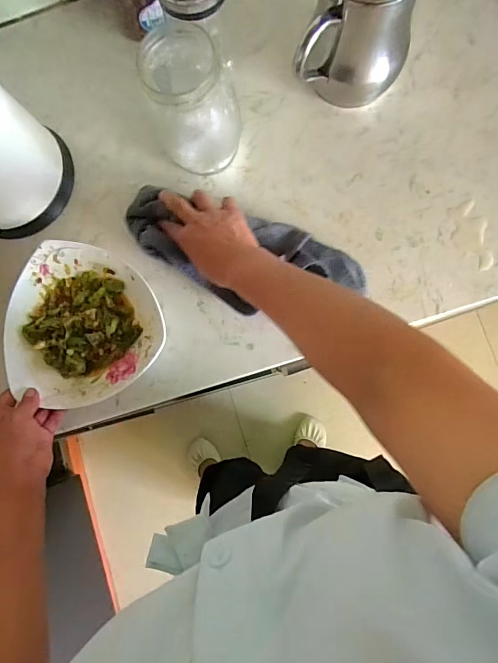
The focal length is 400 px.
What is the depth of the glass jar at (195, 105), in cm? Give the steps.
Opposite edges: (167, 17), (220, 172)
Real size ≈ 18.6 cm
Size in pixels = √((220 - 167)² + (172 - 17)²) = 164 px
Depth = focal length · real size / size in pixels = 400 · 18.6 / 164 = 45.4 cm
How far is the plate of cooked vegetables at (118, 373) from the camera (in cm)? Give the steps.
Opposite edges: (66, 240), (66, 410)
Real size ≈ 20.5 cm
Size in pixels = 410 - 240 = 170 px
Depth = focal length · real size / size in pixels = 400 · 20.5 / 170 = 48.2 cm
